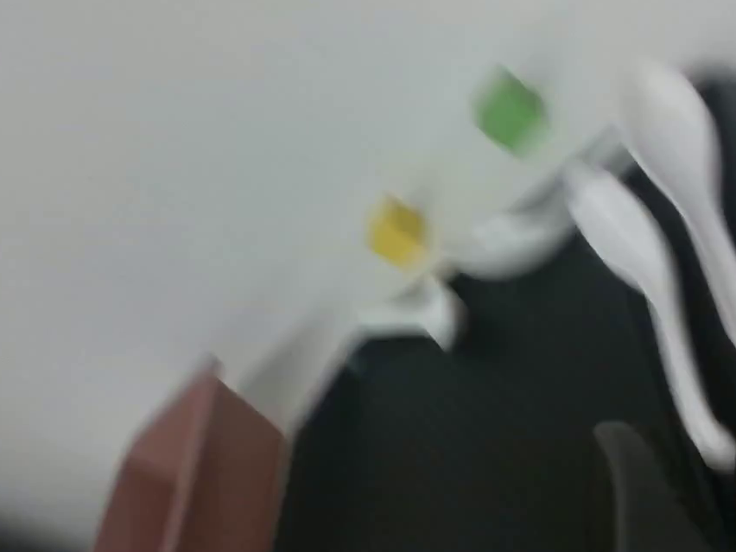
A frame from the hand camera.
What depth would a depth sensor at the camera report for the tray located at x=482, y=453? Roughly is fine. about 459 millimeters
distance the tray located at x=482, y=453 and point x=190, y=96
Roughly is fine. about 389 millimeters
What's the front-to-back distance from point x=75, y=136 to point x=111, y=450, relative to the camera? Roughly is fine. about 346 millimeters
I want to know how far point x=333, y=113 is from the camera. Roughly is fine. about 665 millimeters
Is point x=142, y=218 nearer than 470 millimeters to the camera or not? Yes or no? no
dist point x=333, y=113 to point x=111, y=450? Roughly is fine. about 610 millimeters
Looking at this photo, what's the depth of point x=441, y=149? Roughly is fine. about 687 millimeters
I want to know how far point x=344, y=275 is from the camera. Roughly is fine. about 786 millimeters
